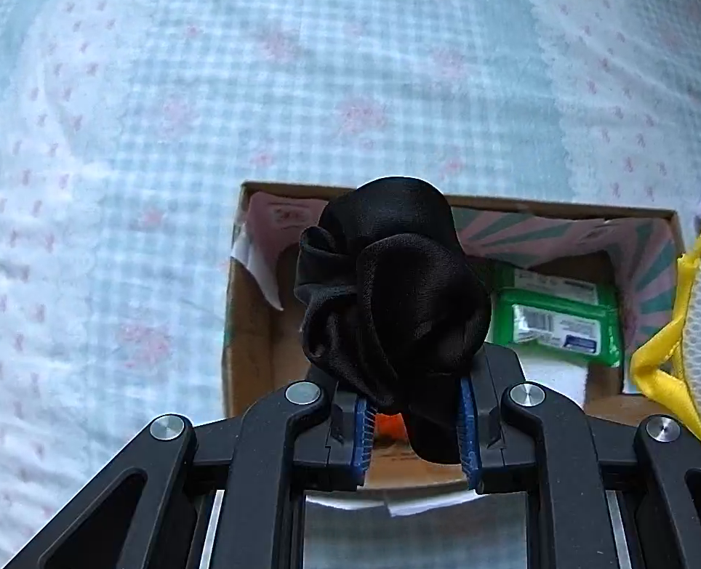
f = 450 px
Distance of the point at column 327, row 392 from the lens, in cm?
~9 cm

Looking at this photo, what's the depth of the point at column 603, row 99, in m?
~0.40 m

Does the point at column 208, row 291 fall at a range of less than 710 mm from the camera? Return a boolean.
true

